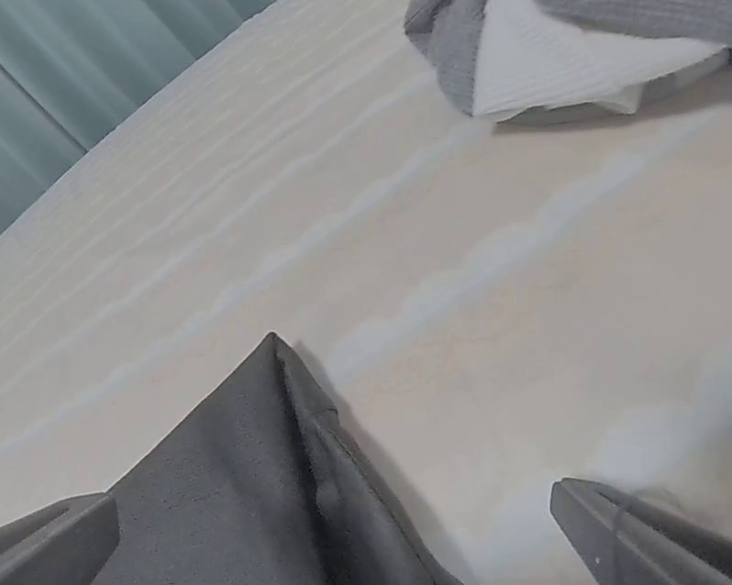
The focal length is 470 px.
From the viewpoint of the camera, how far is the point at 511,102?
169 mm

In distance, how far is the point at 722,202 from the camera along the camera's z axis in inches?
4.74

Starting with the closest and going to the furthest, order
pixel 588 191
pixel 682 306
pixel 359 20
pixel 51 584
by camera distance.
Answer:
pixel 51 584
pixel 682 306
pixel 588 191
pixel 359 20

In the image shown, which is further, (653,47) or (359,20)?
(359,20)

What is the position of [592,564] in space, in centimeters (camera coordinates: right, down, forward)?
(4.4, 5.2, 8.1)

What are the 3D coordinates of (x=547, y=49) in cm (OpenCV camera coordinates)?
(6.7, -8.6, 15.5)

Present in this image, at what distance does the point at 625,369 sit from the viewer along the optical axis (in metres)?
0.111

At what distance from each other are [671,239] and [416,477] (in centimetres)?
9.7

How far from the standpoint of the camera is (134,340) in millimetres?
251

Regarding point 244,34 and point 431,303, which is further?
point 244,34

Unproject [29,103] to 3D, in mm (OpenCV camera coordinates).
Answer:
(-957, -536, 1094)

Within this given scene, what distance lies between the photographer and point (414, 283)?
0.166 meters

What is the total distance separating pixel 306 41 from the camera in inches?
18.23

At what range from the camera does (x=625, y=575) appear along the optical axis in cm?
6.8

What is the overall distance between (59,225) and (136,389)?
535 mm

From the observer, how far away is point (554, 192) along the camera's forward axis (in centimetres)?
15.8

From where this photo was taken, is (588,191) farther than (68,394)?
No

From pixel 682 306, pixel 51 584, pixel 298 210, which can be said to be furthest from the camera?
pixel 298 210

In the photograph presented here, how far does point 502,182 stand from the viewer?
17.4 cm

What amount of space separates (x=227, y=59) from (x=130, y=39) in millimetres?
626

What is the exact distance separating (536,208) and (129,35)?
131.1cm

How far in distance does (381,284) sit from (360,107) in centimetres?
15.4

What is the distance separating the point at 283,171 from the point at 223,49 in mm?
673
